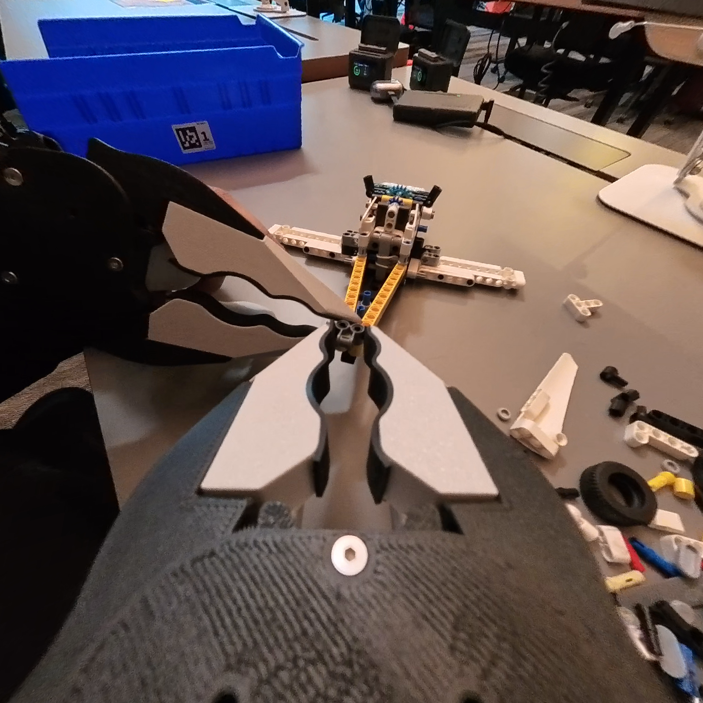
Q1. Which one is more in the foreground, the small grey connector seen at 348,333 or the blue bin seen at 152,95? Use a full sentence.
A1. In the comparison between the small grey connector seen at 348,333 and the blue bin seen at 152,95, the closer to the camera is the small grey connector.

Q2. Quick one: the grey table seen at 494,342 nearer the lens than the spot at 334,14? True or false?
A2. true

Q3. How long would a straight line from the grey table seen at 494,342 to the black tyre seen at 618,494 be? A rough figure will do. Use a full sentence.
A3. The segment joining the grey table seen at 494,342 and the black tyre seen at 618,494 has a length of 11 cm.

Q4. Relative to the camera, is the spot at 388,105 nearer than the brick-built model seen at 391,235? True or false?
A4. false

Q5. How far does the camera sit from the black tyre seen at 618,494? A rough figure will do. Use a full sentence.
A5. The camera sees the black tyre seen at 618,494 at a depth of 16 cm.

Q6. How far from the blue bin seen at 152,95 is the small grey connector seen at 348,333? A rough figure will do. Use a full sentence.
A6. The small grey connector seen at 348,333 and the blue bin seen at 152,95 are 37 cm apart.

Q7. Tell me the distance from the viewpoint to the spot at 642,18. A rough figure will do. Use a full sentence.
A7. The spot at 642,18 appears at a camera distance of 27 cm.

